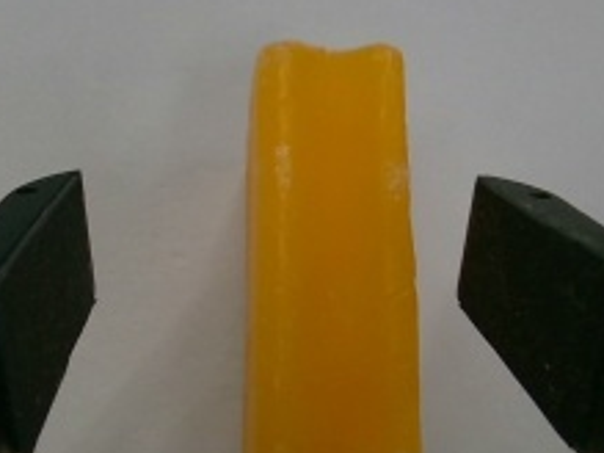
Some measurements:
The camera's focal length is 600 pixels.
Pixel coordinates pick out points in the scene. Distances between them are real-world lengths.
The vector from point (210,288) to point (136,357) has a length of 1 in.
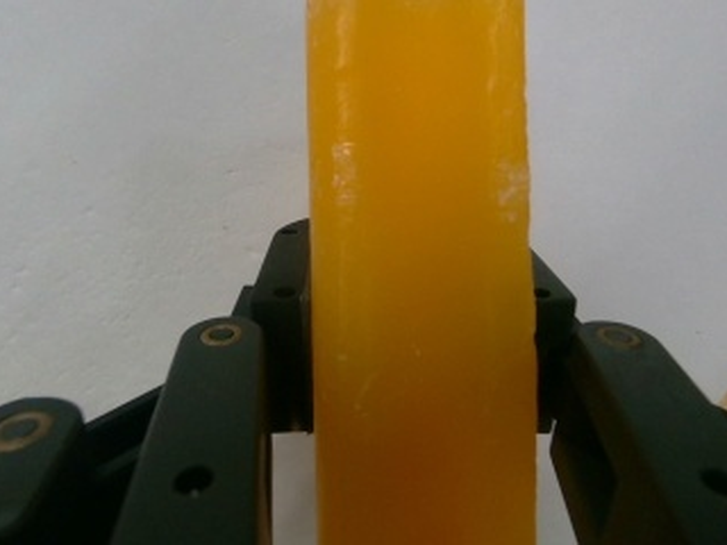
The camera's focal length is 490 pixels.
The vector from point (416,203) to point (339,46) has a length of 1 in.
